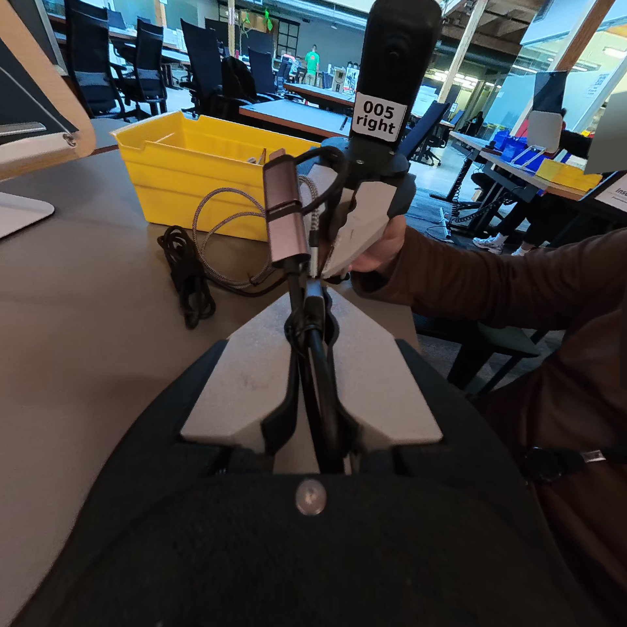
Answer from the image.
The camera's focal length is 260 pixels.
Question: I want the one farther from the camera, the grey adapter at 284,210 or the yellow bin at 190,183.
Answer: the yellow bin

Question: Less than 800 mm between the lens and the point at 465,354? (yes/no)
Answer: yes

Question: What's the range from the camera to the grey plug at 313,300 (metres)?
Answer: 0.100 m

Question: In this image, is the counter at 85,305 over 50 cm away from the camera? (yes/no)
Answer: no

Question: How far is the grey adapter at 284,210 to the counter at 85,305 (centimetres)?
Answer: 23.6 cm

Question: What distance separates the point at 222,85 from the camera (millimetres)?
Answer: 1717 mm

